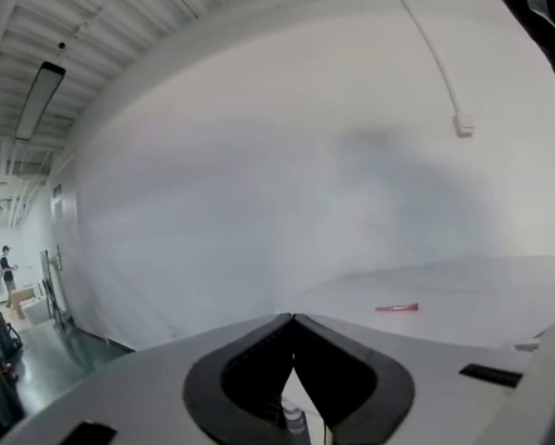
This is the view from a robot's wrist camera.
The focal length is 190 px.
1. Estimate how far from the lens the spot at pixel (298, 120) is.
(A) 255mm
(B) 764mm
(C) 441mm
B
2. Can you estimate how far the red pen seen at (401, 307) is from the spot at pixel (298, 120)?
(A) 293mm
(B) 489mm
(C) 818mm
C
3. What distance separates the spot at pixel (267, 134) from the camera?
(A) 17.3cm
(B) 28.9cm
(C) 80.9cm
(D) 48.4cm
C
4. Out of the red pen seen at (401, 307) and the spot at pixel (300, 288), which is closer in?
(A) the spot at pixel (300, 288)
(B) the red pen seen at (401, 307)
B
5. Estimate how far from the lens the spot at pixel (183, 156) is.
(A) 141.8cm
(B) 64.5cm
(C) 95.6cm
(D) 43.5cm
C
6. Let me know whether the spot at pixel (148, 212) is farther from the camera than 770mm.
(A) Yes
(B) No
A
